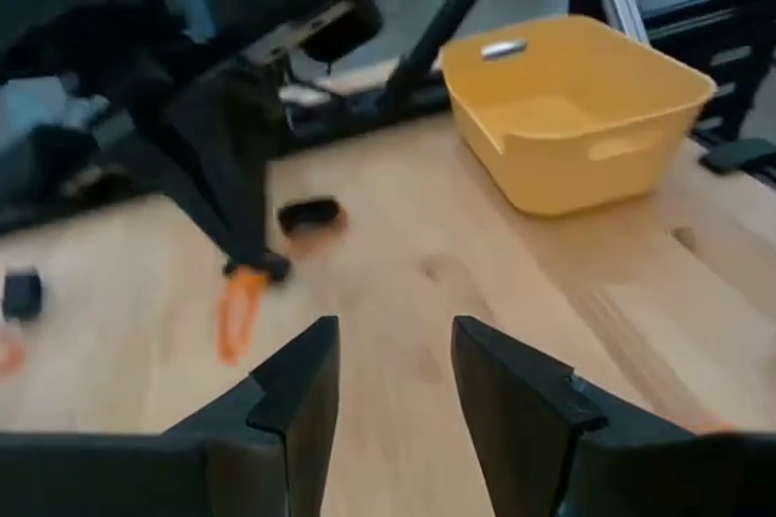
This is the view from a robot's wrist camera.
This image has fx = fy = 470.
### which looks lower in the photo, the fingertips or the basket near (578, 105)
the fingertips

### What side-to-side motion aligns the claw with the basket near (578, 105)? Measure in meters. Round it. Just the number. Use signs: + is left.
-0.20

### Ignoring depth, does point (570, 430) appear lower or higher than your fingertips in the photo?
lower

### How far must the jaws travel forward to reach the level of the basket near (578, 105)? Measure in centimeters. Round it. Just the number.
38

